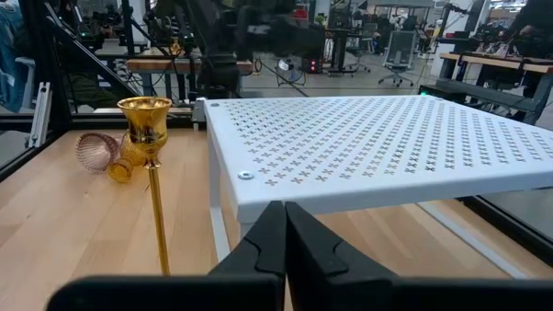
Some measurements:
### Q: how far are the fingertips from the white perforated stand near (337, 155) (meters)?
About 0.117 meters.

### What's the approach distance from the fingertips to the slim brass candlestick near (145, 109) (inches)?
About 3.1 inches.

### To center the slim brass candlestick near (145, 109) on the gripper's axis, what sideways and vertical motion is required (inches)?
3.0 inches to the left; 0.9 inches up.

